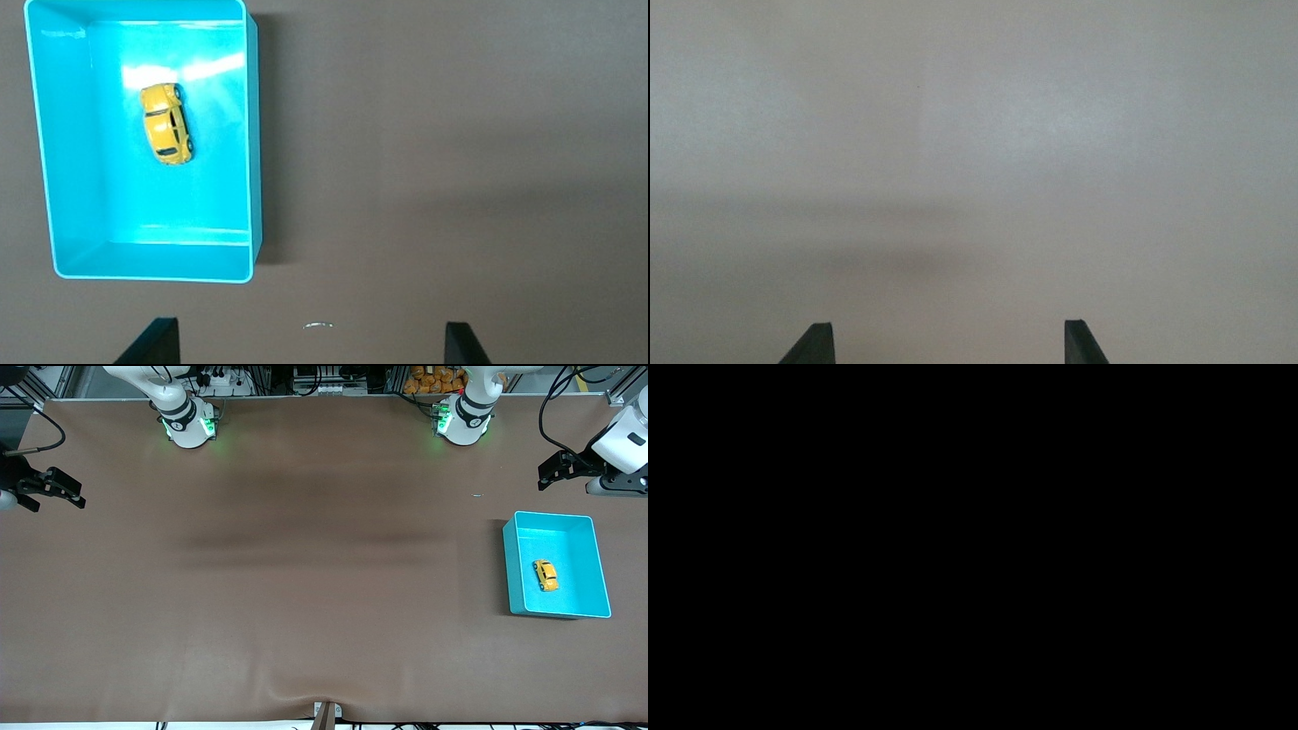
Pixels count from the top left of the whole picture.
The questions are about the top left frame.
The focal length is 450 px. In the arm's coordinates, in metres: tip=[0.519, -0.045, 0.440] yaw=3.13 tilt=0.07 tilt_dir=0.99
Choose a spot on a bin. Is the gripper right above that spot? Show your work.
Bin: at (253, 148)
Going straight down, the gripper lands at: (346, 174)
Offset right in the picture: about -0.110 m
Offset up in the picture: about 0.043 m
Picture right, in the arm's axes = (cos(yaw), sin(yaw)) = (cos(3.13), sin(3.13)) = (-1.000, 0.012)
Picture up, in the arm's axes = (-sin(yaw), cos(yaw)) = (-0.012, -1.000)
Move = offset right * picture right + offset up * picture up = -0.110 * (-1.000, 0.012) + 0.043 * (-0.012, -1.000) = (0.109, -0.044) m
Goal = tip + move = (0.519, -0.045) + (0.109, -0.044) = (0.628, -0.089) m
Length of the move = sqrt(0.109^2 + (-0.044)^2) = 0.118 m
Lined up (within 0.02 m)? 0.118 >= 0.02, so no
